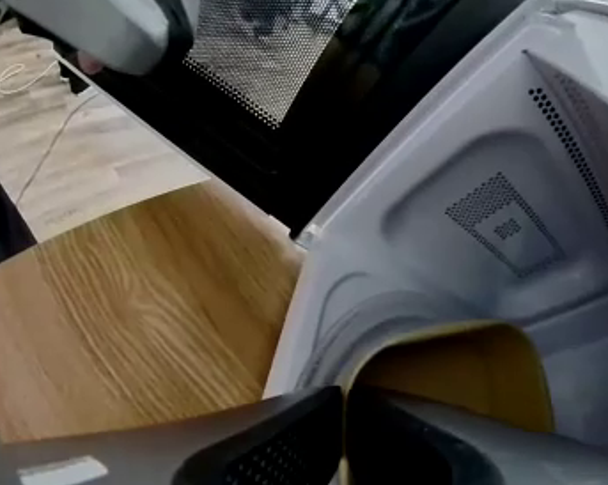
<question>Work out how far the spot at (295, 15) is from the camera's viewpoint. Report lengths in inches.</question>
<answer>Maybe 5.4 in.</answer>
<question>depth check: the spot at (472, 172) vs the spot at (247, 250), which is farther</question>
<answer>I'd go with the spot at (247, 250).</answer>
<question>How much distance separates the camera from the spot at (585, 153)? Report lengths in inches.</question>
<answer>Roughly 3.8 in.</answer>
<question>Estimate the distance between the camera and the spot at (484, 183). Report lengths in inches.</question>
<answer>It's 6.5 in away.</answer>
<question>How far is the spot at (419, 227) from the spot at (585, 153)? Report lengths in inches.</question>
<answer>That's roughly 5.1 in.</answer>
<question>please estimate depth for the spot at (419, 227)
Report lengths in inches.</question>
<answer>The camera is 8.1 in from the spot at (419, 227).</answer>
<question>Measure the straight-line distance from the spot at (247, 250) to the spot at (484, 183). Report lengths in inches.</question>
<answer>About 7.7 in, straight-line.</answer>
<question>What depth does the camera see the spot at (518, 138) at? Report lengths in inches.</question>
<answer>Looks like 4.5 in.</answer>
